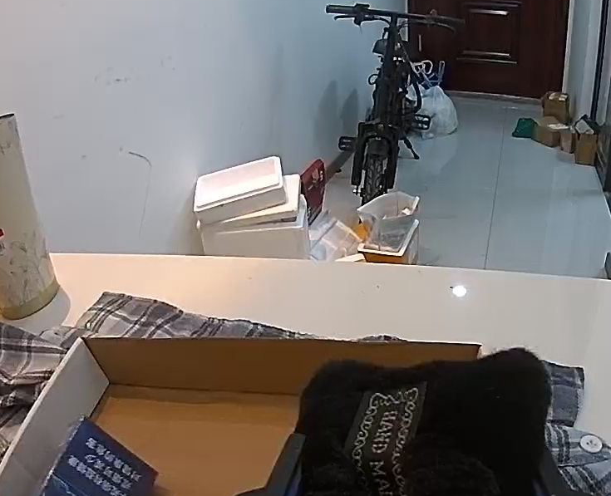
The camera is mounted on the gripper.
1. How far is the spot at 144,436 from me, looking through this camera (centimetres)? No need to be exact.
Around 27 cm.
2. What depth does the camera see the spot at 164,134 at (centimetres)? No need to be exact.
About 129 cm.
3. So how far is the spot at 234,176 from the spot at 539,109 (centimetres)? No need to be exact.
That's roughly 279 cm.
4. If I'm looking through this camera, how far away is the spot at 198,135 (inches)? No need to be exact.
Somewhere near 56 in.
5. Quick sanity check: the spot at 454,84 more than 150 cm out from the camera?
yes
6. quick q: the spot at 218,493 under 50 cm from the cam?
yes
